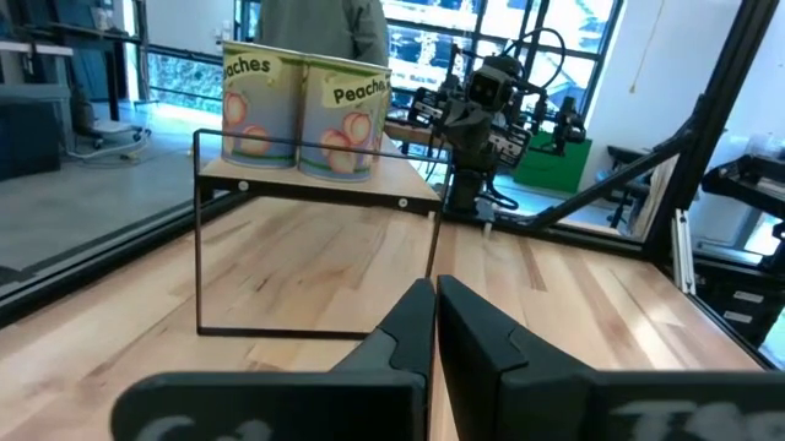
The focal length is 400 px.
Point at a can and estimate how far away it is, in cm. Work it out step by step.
Location: (263, 69)
Edges: (262, 167), (263, 47)
Span in the image = √((263 - 262)² + (167 - 47)²) = 120 px
Real span ≈ 9.5 cm
Distance = focal length × real span / span in the image = 400 × 9.5 / 120 = 31.7 cm
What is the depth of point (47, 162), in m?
2.69
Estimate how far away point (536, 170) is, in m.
3.80
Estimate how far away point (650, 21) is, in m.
3.39
